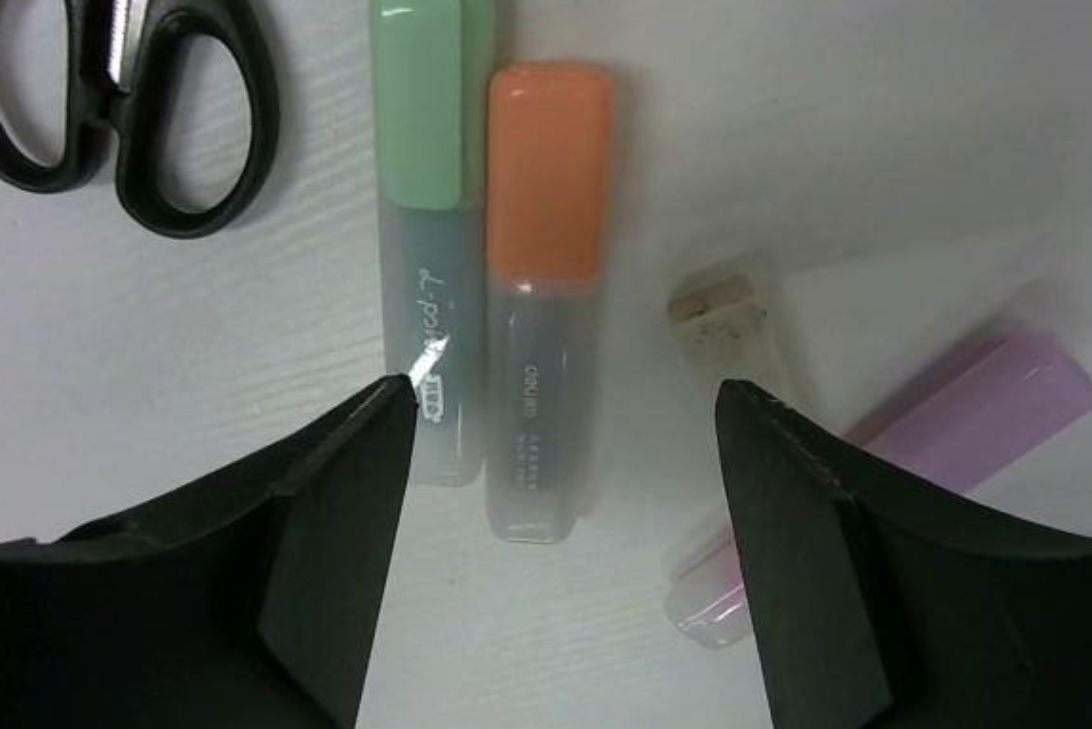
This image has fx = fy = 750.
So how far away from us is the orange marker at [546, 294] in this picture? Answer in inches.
6.2 inches
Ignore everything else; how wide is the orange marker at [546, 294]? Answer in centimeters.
2.3 centimeters
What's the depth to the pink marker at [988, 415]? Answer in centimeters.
16.5 centimeters
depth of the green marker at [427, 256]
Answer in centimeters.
15.5 centimeters
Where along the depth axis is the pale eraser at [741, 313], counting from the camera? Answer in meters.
0.160 meters
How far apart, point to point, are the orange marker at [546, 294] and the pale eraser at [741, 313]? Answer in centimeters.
4.2 centimeters
